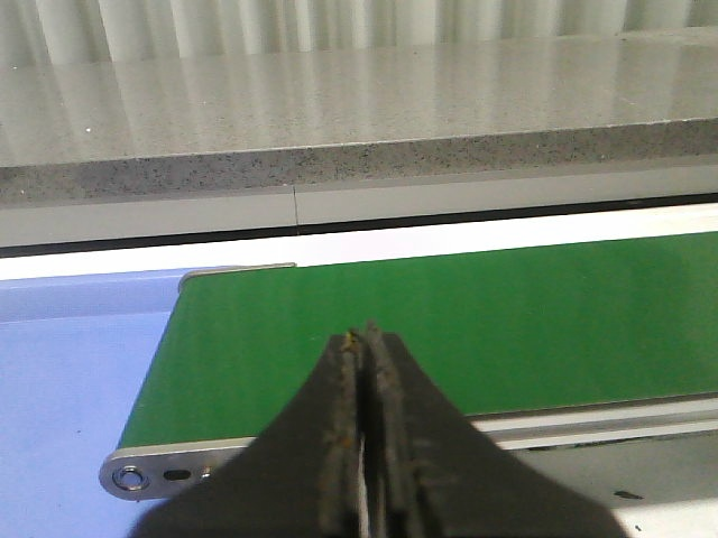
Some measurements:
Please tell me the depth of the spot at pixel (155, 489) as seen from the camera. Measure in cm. 24.4 centimetres
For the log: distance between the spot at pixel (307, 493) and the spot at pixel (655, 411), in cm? 24.0 centimetres
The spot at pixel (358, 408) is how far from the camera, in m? 0.092 metres
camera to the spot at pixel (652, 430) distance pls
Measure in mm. 253 millimetres
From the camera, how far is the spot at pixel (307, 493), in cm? 6.1 centimetres
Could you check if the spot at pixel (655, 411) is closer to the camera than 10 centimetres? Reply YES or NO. NO
